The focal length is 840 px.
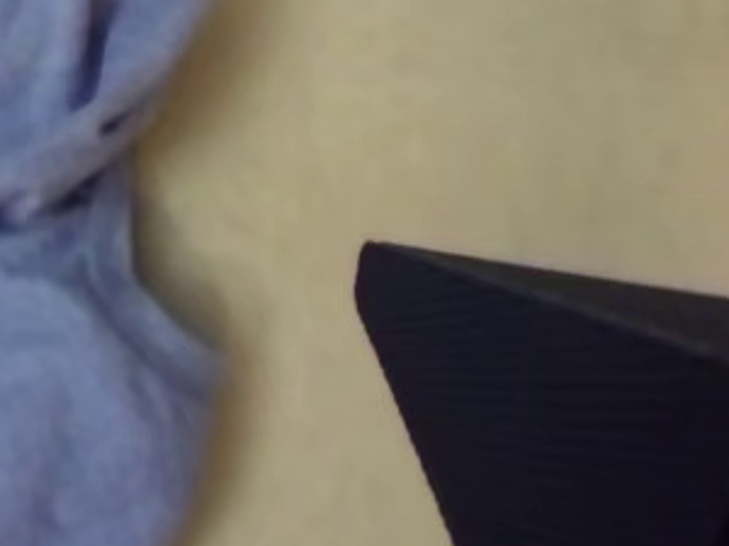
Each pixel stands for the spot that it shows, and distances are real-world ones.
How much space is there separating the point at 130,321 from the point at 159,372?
1.8 centimetres

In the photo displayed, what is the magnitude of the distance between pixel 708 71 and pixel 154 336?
8.40 inches

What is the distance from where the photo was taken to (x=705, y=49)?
0.943ft

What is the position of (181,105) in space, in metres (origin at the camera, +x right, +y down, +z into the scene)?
(-0.062, -0.056, 0.272)

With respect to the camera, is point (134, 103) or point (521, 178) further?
point (521, 178)

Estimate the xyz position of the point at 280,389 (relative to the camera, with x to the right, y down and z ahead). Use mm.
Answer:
(-25, 37, 261)

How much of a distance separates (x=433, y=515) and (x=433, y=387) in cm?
17.2

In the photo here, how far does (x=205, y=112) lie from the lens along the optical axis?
0.893 ft

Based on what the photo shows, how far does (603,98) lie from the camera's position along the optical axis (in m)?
0.282

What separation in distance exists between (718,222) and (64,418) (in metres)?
0.222

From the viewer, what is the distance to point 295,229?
26.9 cm

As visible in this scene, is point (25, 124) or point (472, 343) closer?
point (472, 343)

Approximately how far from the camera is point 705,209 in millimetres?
278

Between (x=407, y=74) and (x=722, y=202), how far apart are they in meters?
0.124

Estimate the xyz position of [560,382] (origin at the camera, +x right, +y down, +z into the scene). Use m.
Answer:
(0.019, 0.011, 0.077)

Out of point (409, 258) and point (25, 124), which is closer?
point (409, 258)

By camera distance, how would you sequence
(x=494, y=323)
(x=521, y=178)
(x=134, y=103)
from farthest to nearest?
(x=521, y=178), (x=134, y=103), (x=494, y=323)

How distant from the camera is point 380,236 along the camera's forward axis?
0.886 ft

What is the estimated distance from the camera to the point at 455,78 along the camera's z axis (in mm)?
279

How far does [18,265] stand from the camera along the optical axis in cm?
24.4

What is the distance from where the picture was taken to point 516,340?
0.271 feet

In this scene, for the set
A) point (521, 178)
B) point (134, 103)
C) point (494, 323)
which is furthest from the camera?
point (521, 178)

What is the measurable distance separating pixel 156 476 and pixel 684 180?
196mm
